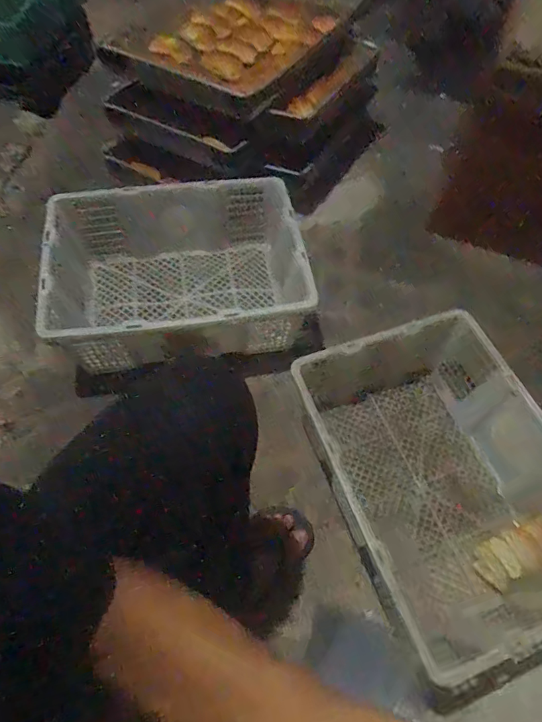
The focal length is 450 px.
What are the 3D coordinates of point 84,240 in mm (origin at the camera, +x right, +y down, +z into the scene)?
(-379, -246, 909)

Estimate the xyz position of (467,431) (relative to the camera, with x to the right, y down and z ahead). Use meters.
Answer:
(0.380, 0.136, 0.865)

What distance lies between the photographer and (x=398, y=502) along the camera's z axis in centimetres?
78.3

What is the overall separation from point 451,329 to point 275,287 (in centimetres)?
35.5

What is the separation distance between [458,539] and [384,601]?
174mm

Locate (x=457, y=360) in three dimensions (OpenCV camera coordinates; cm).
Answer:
(35.5, -0.1, 85.2)

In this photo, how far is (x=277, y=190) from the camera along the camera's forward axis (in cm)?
89.9

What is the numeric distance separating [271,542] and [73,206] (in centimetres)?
70.0

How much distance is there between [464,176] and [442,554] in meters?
0.726

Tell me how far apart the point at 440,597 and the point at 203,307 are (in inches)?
26.62

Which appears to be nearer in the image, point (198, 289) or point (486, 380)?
point (486, 380)

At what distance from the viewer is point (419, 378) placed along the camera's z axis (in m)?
0.887

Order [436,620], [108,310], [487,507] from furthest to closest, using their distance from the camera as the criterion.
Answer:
[108,310] → [487,507] → [436,620]

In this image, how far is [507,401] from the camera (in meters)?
0.822

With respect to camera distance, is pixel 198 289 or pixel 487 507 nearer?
pixel 487 507

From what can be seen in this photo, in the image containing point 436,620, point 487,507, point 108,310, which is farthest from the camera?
point 108,310

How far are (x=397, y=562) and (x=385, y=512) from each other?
0.261 ft

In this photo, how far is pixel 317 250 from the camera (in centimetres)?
105.1

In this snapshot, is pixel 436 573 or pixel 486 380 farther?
pixel 486 380

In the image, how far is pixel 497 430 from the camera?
0.835 m

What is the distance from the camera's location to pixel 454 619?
2.308 ft

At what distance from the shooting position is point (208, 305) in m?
0.933

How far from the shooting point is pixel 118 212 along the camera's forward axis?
2.752 feet
